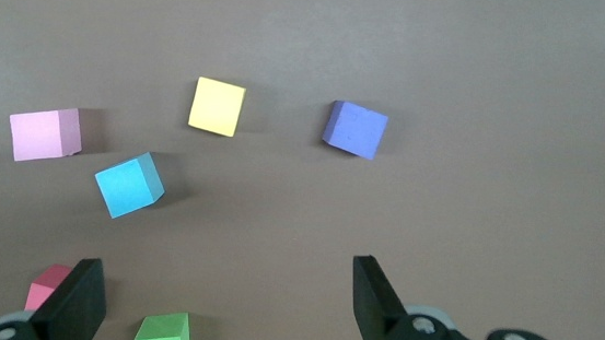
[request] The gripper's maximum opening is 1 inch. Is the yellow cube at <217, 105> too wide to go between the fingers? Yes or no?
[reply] yes
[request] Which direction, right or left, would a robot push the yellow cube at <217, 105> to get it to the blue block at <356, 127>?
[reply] right
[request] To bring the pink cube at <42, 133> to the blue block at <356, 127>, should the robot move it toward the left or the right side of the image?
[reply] right
